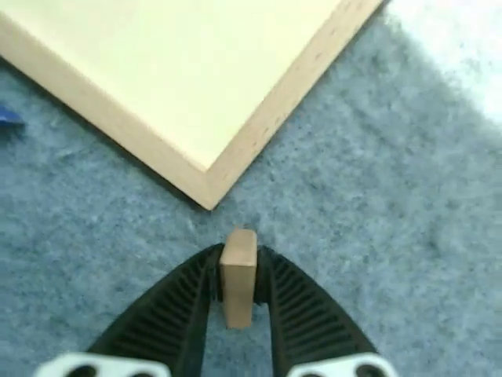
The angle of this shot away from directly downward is 11 deg.
